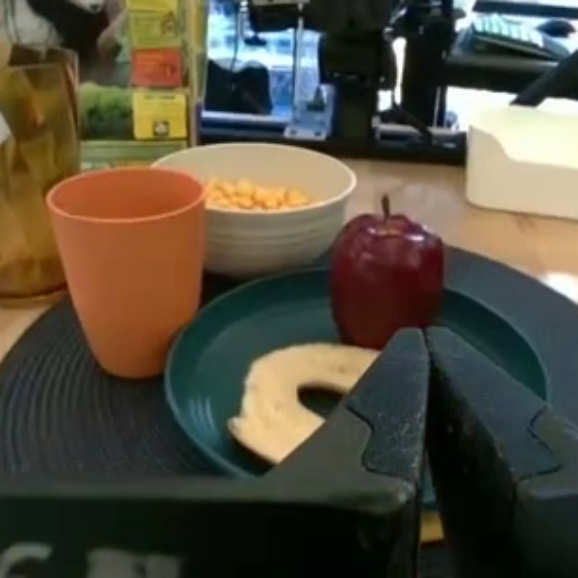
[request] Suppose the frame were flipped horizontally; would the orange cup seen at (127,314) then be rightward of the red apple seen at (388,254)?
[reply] yes
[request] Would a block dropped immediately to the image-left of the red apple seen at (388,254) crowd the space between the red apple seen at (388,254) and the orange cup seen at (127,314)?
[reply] yes
